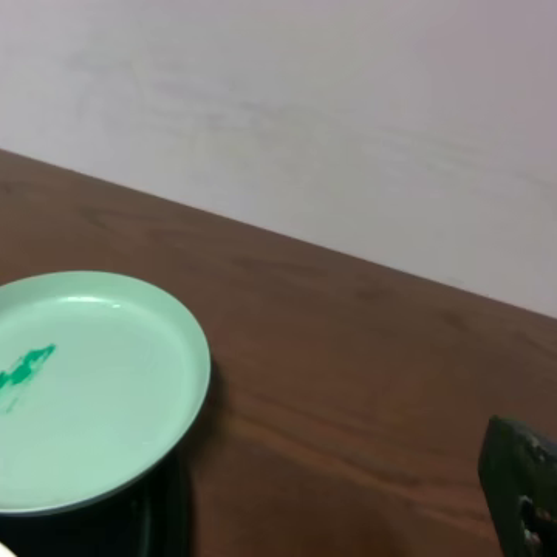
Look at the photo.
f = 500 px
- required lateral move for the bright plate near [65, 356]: left
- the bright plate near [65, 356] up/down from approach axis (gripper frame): down: 114 mm
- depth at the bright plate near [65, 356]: 330 mm
